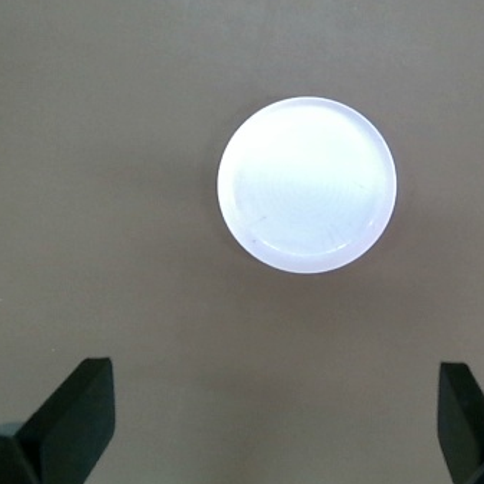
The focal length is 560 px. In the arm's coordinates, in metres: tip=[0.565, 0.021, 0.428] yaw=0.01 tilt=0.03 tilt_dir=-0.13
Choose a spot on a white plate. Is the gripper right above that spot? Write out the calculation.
White plate: at (306, 187)
Where the gripper would land: (291, 181)
Gap right in the image ≈ 0.017 m
Gap up in the image ≈ -0.007 m
Image right, in the arm's axes = (cos(yaw), sin(yaw)) = (cos(0.01), sin(0.01)) = (1.000, 0.010)
Image up, in the arm's axes = (-sin(yaw), cos(yaw)) = (-0.010, 1.000)
Move = gap right × image right + gap up × image up = 0.017 × (1.000, 0.010) + (-0.007) × (-0.010, 1.000) = (0.017, -0.007) m
Target = tip + move = (0.565, 0.021) + (0.017, -0.007) = (0.582, 0.014) m
Distance to move = √(0.017² + (-0.007)²) = 0.018 m
Lined up (within 0.02 m)? 0.018 < 0.02, so yes
